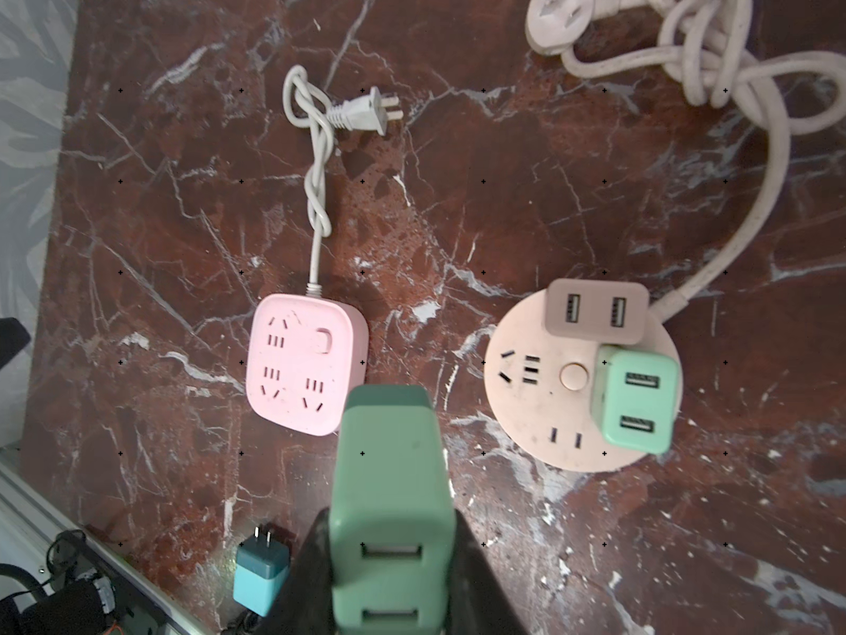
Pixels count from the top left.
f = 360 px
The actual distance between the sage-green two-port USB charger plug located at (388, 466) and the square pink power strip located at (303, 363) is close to 20.9 cm.
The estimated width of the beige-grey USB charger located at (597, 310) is 2.6 cm.
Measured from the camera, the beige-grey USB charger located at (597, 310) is 16.2 cm away.
